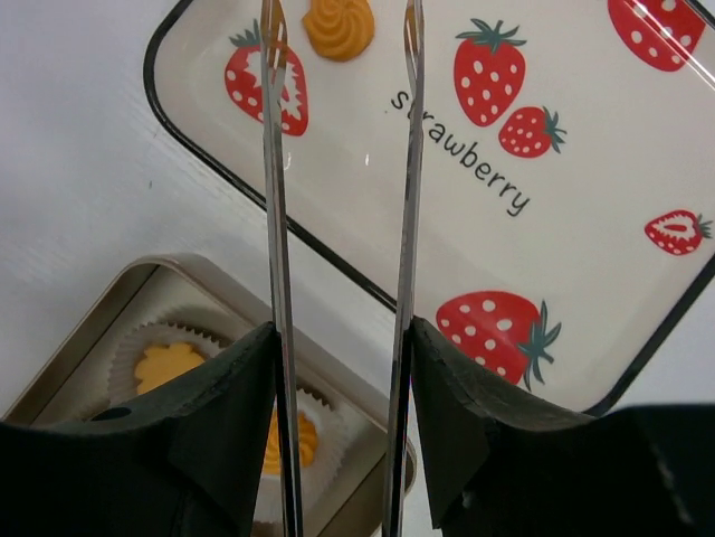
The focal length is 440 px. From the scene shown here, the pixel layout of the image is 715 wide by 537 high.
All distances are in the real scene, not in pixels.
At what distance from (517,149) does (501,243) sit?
0.060 m

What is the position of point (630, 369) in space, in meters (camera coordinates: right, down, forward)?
(0.174, 0.063, 0.281)

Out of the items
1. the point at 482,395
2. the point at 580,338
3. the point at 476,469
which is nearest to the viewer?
the point at 476,469

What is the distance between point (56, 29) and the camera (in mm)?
246

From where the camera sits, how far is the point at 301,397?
0.269 metres

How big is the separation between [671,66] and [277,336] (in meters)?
0.307

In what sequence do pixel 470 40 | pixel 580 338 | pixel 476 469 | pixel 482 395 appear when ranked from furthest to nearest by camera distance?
pixel 580 338 > pixel 470 40 > pixel 482 395 > pixel 476 469

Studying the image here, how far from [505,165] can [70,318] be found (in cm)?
27.9

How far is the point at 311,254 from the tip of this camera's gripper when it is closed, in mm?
127

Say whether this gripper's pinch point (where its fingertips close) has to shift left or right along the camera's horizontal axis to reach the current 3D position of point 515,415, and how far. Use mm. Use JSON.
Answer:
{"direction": "right", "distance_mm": 30}

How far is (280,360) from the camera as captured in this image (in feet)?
0.473

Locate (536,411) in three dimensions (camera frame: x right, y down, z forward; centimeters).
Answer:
(2.9, 2.3, 7.3)

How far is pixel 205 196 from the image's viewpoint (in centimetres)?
26.1

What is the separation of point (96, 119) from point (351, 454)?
0.829 ft

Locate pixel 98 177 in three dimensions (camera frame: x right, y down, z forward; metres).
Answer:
(-0.152, -0.055, 0.254)

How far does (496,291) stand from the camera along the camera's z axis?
0.922 feet

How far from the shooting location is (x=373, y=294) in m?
0.260

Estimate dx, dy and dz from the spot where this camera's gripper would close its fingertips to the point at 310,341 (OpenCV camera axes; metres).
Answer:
(-0.025, 0.024, 0.122)

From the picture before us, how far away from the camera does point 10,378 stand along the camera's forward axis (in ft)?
0.842

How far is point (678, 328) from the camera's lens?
0.297 m

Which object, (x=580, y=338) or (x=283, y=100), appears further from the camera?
(x=580, y=338)

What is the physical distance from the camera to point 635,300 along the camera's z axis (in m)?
0.289

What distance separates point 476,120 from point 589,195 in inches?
3.47

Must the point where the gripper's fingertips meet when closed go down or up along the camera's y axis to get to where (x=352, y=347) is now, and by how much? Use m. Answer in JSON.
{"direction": "down", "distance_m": 0.028}

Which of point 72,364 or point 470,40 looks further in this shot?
point 470,40

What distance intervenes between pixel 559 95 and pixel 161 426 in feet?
0.964
